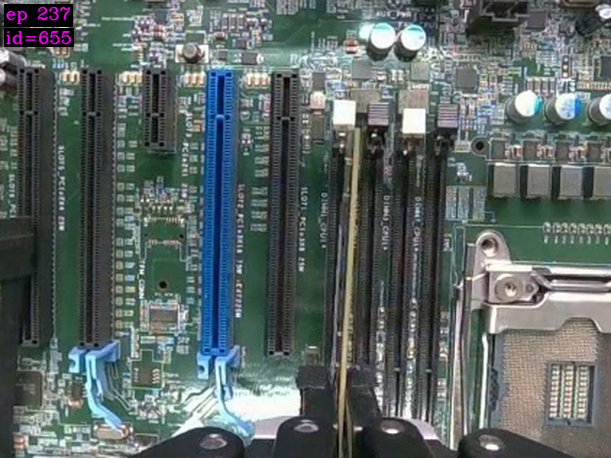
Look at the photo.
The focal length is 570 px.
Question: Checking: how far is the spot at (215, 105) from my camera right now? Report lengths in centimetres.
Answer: In camera coordinates, the spot at (215, 105) has a depth of 17.7 cm.

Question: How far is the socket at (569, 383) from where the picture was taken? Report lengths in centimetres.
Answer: The camera sees the socket at (569, 383) at a depth of 18.9 cm.

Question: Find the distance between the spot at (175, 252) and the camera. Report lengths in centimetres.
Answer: The scene depth at the spot at (175, 252) is 19.1 cm.

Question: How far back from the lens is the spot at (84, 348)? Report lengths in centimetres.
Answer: The camera is separated from the spot at (84, 348) by 18.4 cm.

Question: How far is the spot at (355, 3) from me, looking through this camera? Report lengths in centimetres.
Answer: The scene depth at the spot at (355, 3) is 18.3 cm.

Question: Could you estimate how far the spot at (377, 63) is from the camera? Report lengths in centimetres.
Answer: The spot at (377, 63) sits 18.5 cm from the camera.

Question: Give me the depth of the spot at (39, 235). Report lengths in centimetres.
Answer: The z-distance from the camera to the spot at (39, 235) is 18.4 cm.

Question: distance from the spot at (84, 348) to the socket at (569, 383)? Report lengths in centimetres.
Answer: Measured in 3D, the distance from the spot at (84, 348) to the socket at (569, 383) is 15.9 cm.

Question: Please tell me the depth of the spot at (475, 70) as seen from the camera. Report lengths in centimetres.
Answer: From where the picture was taken, the spot at (475, 70) is about 18.4 cm away.

